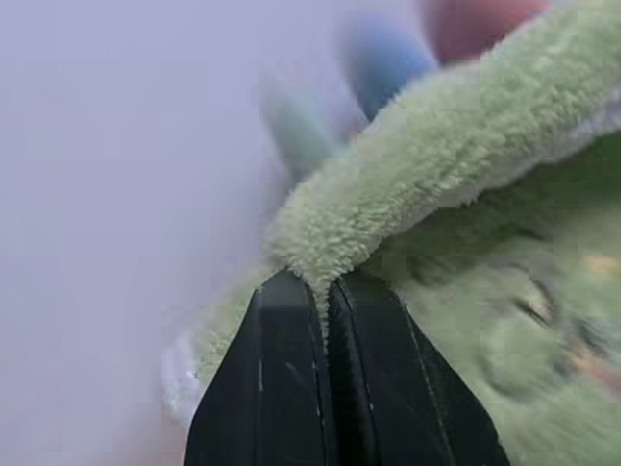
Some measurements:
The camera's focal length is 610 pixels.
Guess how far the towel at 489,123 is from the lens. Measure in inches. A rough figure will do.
Roughly 4 in.

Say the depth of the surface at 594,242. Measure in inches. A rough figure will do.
4 in from the camera.

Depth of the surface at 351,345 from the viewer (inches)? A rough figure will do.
About 3 in from the camera.

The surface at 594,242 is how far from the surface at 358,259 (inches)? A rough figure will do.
2 in or so.

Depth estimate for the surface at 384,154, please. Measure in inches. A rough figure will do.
Close to 4 in.

